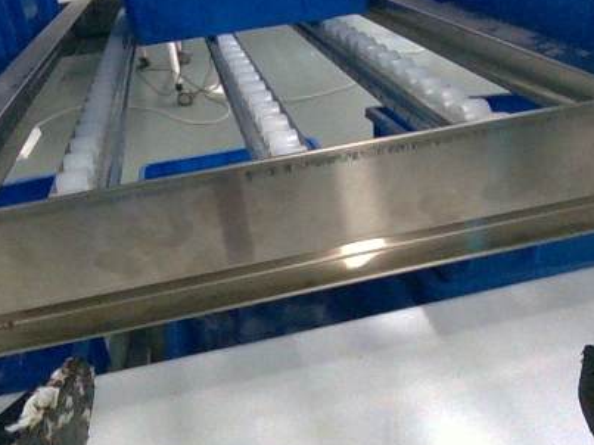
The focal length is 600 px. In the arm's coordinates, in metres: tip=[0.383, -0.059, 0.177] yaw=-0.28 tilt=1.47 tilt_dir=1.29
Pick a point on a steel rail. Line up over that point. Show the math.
Steel rail: at (291, 218)
Going straight down, the gripper lands: below the image
Gap right in the image ≈ -0.013 m
Gap up in the image ≈ 0.224 m
Image right, in the arm's axes = (cos(yaw), sin(yaw)) = (cos(-0.28), sin(-0.28)) = (0.961, -0.276)
Image up, in the arm's axes = (-sin(yaw), cos(yaw)) = (0.276, 0.961)
Move = gap right × image right + gap up × image up = -0.013 × (0.961, -0.276) + 0.224 × (0.276, 0.961) = (0.049, 0.219) m
New position = tip + move = (0.383, -0.059) + (0.049, 0.219) = (0.432, 0.160) m
Distance to move = √(0.049² + 0.219²) = 0.224 m
Lined up before the move (within 0.02 m)? 0.224 ≥ 0.02, so no
